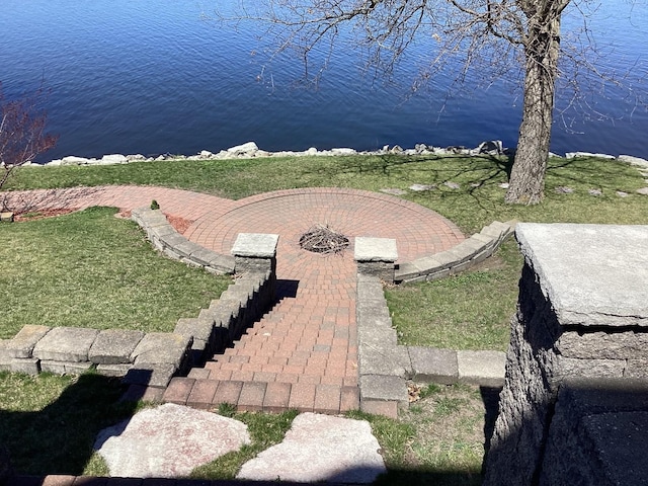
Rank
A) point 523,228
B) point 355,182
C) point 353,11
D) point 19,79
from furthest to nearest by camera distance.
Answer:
point 19,79, point 355,182, point 353,11, point 523,228

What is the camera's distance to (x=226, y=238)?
427 inches

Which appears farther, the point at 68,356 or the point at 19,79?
the point at 19,79

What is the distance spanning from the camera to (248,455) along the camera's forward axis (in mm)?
4098

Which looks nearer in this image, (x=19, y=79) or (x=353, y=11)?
(x=353, y=11)

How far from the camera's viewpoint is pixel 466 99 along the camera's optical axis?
29.8 metres

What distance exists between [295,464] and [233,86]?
2910 centimetres

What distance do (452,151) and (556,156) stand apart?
3351 mm

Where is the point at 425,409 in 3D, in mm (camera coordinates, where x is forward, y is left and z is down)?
(4793, -969, 1586)

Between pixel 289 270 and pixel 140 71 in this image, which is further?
pixel 140 71

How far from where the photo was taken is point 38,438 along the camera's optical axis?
14.1 feet

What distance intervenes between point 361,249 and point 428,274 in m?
1.42

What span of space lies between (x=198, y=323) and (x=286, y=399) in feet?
7.09

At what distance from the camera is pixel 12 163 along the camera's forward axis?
1614 cm

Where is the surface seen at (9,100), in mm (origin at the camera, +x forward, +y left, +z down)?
(25156, 15714, -7111)

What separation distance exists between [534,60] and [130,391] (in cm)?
959

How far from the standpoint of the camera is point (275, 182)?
1378 cm

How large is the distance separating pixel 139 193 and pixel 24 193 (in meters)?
3.24

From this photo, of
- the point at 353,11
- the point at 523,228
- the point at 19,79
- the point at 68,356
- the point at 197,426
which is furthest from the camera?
the point at 19,79

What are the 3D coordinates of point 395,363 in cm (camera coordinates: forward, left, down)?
(527, -75, 127)

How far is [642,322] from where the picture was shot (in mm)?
2215

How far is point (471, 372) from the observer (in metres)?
5.14

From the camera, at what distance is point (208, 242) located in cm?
1062
